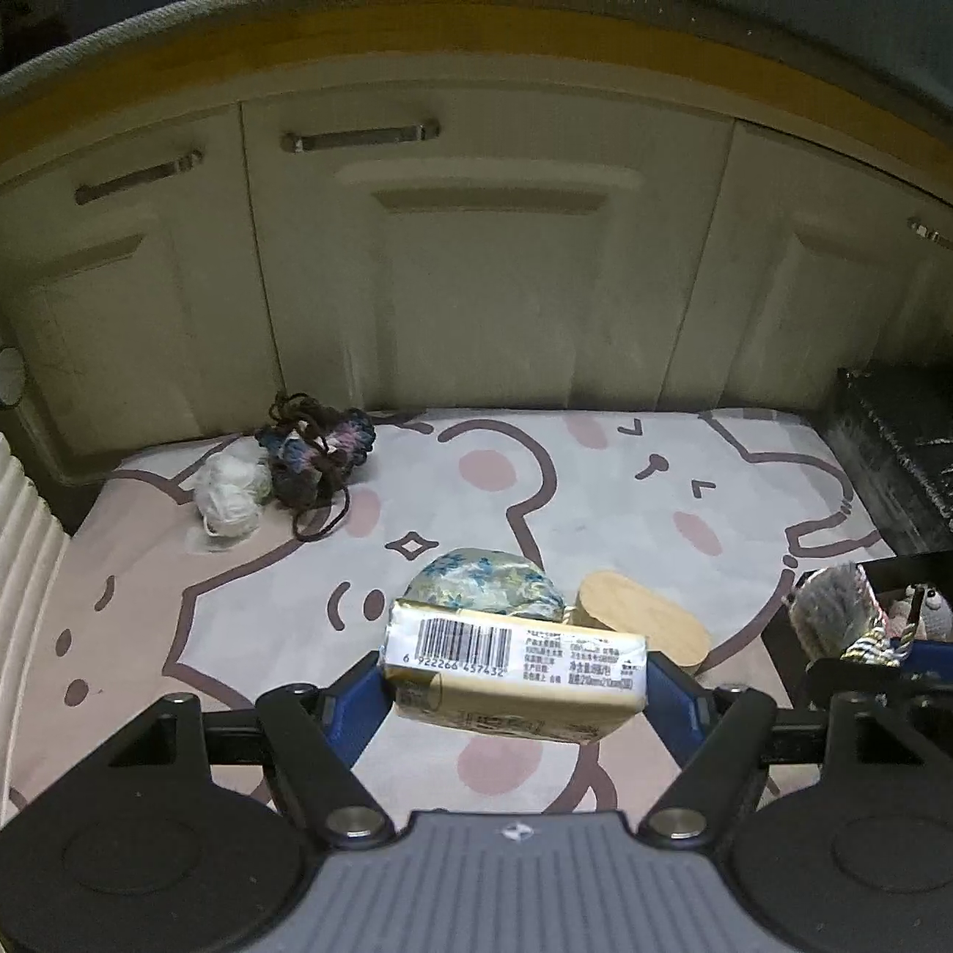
Operator: Find a blue-green brocade pouch. Give the pixel, then the depth in centimetres.
Robot: (485,587), 33 centimeters
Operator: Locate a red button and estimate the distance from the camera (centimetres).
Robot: I can't spot any red button.
Operator: Find the white yarn ball and give the pixel.
Robot: (229,492)
